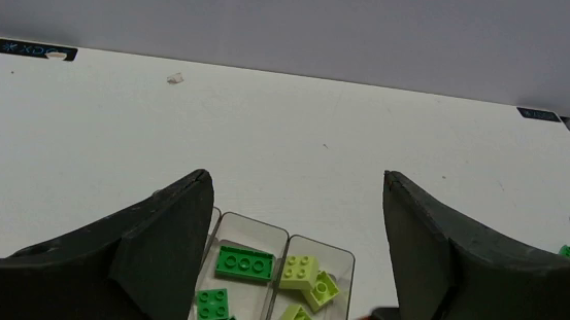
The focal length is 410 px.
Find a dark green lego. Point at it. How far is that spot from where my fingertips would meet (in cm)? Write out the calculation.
Where the fingertips would meet: at (296, 180), depth: about 14.9 cm
Dark green lego: at (211, 300), depth: about 41.5 cm
Forward = object depth - fingertip depth = 41.5 - 14.9 = 26.6 cm
Right of the fingertips: about -9.7 cm
Down from the fingertips: about 15.5 cm
Straight-line distance = sqrt(forward^2 + right^2 + down^2) = sqrt(26.6^2 + (-9.7)^2 + 15.5^2) = 32.3 cm
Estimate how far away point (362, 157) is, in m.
0.647
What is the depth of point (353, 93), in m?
0.756
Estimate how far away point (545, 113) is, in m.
0.906
